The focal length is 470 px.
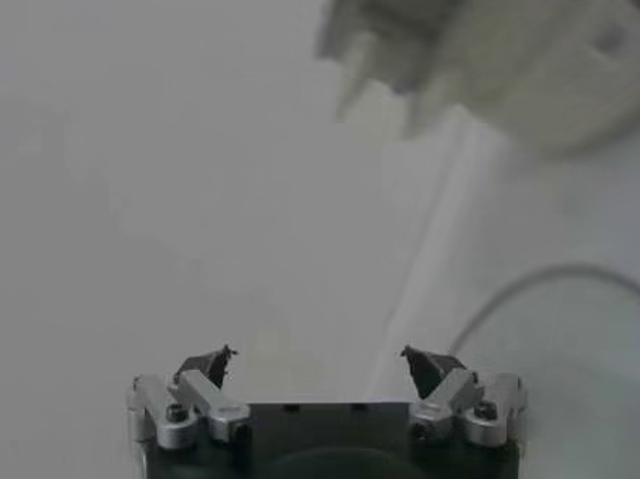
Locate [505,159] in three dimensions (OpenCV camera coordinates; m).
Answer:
(0.188, -0.081, 0.487)

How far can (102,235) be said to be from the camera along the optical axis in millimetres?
613

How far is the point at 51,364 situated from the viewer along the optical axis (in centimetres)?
60.7

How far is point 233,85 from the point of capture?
2.062 feet

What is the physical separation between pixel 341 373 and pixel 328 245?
185mm

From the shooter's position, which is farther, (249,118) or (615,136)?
(249,118)

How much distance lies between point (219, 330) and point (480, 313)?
1.184ft

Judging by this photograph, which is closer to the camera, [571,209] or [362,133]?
[571,209]

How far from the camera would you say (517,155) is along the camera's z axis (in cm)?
46.7

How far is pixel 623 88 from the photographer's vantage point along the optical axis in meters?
0.30

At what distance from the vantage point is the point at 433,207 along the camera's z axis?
64.6 cm

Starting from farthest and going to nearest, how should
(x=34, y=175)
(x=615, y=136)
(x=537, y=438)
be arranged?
(x=34, y=175)
(x=615, y=136)
(x=537, y=438)

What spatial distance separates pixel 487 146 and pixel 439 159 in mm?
119

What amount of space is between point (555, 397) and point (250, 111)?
0.50 m

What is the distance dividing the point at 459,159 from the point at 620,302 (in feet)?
1.22

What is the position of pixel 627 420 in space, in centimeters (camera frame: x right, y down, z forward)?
(15.7, 9.2, 24.3)

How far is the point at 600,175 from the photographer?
0.33m

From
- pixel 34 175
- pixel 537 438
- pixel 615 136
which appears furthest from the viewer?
pixel 34 175

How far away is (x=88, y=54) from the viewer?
60.3 cm

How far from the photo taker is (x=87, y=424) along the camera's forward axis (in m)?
0.61

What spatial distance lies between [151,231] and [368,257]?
0.990 ft

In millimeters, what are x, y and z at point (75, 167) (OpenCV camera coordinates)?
(-327, -96, 606)

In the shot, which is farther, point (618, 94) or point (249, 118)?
point (249, 118)
